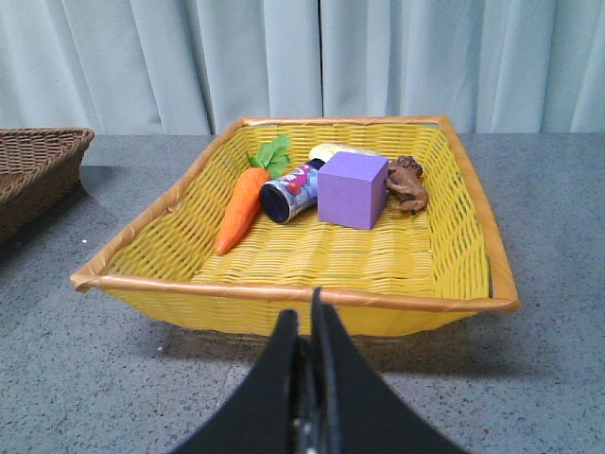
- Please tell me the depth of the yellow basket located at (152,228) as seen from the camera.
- 0.412 meters
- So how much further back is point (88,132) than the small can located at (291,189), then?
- 0.131 meters
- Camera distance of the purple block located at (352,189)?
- 0.473 meters
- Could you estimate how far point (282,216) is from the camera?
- 0.504 meters
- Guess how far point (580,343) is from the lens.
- 0.349 meters
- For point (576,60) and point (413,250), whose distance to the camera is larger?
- point (576,60)
